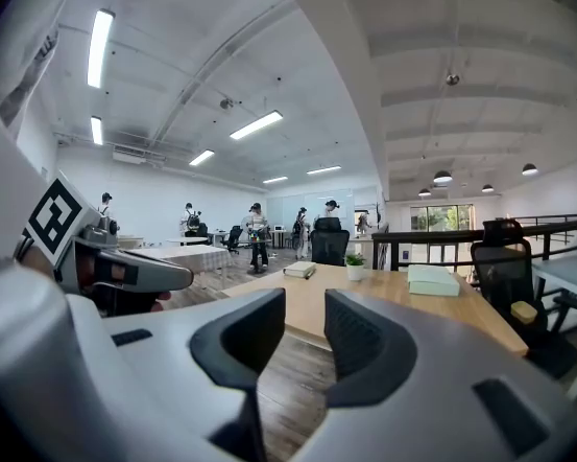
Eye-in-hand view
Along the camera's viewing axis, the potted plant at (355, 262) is 0.88m out.
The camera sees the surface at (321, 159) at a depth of 5.37m.
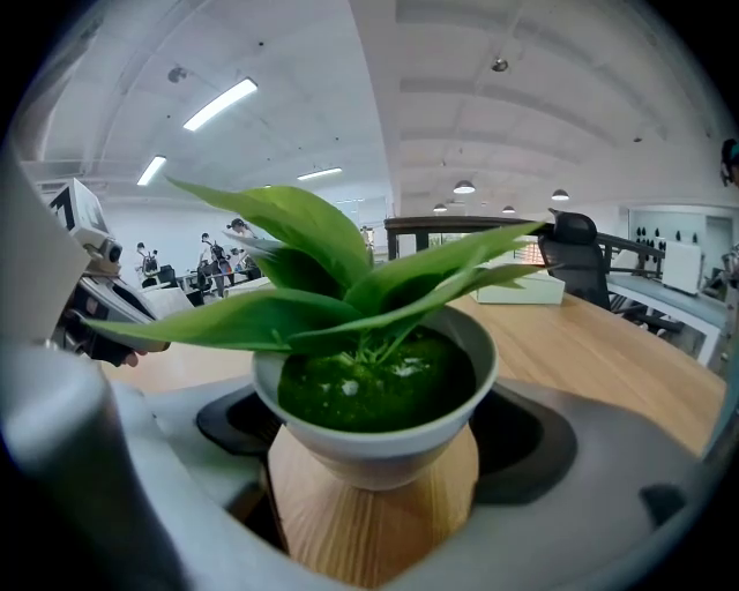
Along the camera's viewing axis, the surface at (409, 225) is 0.77m out.
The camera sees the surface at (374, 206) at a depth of 5.01m.
